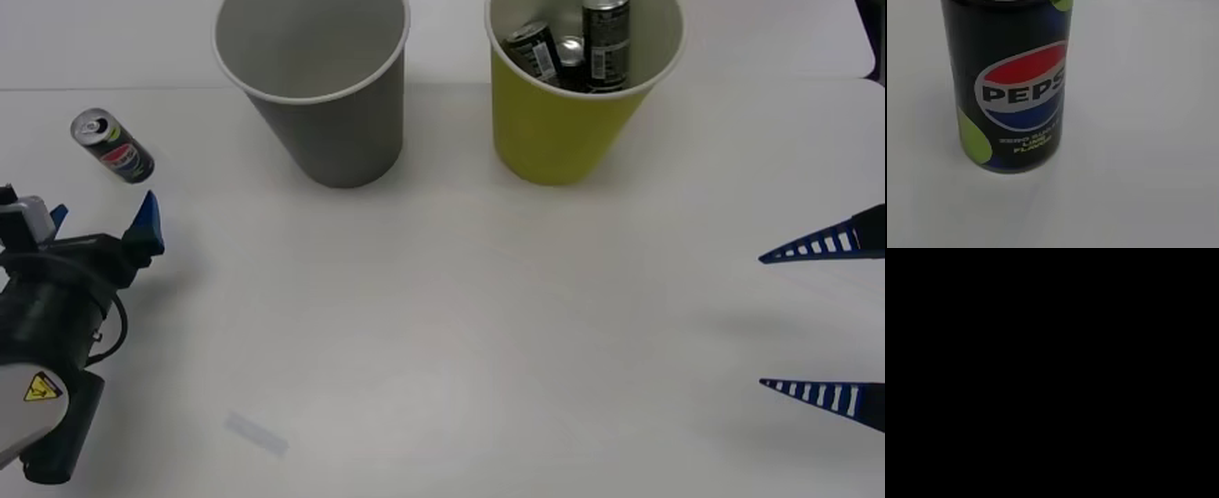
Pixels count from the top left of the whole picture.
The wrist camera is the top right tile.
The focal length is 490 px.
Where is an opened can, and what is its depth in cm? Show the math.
Position in the image: (1007, 47)
Edge pixels: (948, 48), (1066, 48)
Apparent size = 1066 - 948 = 118 px
Actual size ≈ 4.7 cm
Distance from the camera = focal length * actual size / apparent size = 490 * 4.7 / 118 = 19.5 cm
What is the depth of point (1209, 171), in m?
0.239
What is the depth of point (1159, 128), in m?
0.259
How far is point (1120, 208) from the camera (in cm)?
22.4
